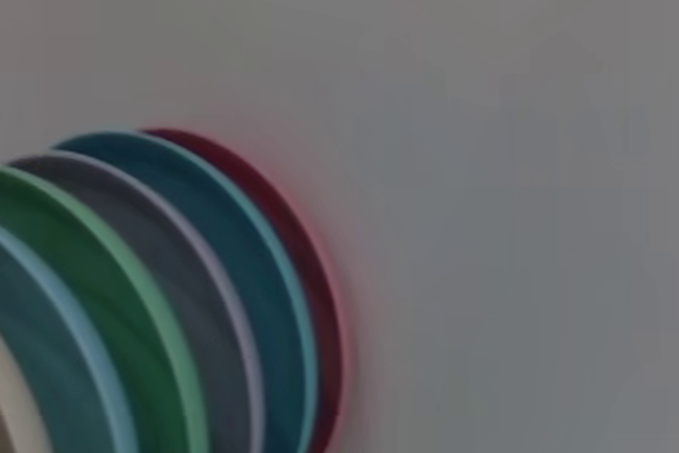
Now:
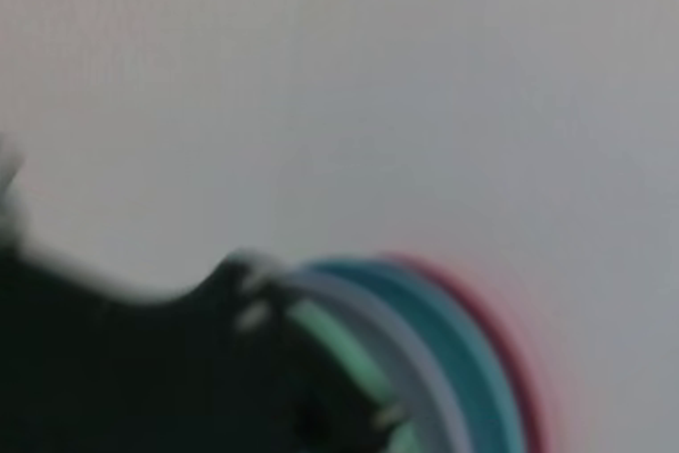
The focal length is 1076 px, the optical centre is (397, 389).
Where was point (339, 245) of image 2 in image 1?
[111, 111]
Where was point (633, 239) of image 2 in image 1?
[407, 86]
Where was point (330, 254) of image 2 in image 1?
[102, 122]
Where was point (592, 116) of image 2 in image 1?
out of view
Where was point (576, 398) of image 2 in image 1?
[365, 261]
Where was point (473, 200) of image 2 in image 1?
[243, 53]
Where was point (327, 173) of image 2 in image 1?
[89, 31]
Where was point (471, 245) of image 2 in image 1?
[246, 103]
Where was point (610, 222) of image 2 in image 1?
[383, 68]
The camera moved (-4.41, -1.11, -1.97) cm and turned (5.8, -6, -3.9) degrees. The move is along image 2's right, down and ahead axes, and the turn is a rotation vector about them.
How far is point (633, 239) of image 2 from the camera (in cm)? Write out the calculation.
Same point in image 1: (407, 86)
Lens distortion: small
Corrected for the turn = (407, 86) rotated by (-5.8, 6, 3.9) degrees = (535, 204)
Disparity in x = 535 - 633 = -98 px
Pixels from centre = 535 - 397 = 138 px
Depth = (focal length * move right - pixels from centre * move ahead) / disparity = (1076 * (-4.41) - 138 * (-1.97)) / (-98) = (-4745.16 - (-271.86)) / (-98) = -4473.3 / (-98) = 45.6 cm
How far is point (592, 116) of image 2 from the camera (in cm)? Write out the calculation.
Same point in image 1: out of view, so can't triangulate
Depth by eye ~ 46.8 cm
